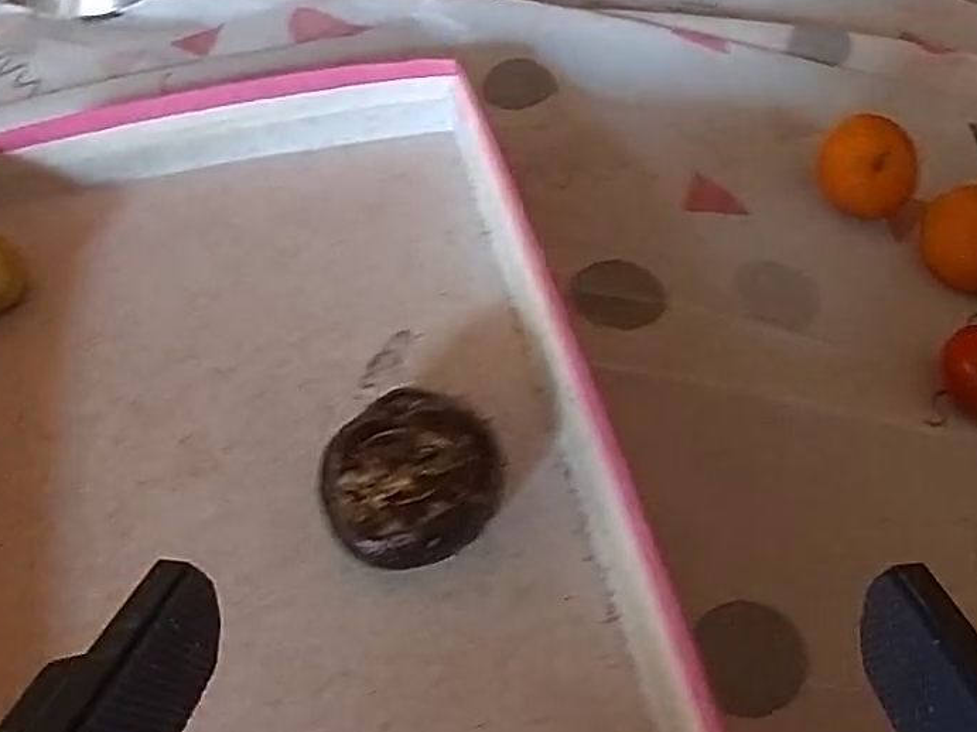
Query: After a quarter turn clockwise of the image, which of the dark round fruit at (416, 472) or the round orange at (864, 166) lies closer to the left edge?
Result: the dark round fruit
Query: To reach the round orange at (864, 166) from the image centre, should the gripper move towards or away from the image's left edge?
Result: away from
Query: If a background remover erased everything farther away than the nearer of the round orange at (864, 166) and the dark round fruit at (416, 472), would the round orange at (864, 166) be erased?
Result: yes
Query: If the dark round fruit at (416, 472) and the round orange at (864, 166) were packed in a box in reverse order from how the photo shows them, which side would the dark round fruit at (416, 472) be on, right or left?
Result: right
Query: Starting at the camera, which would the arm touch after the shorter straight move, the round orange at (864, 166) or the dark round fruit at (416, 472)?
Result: the dark round fruit
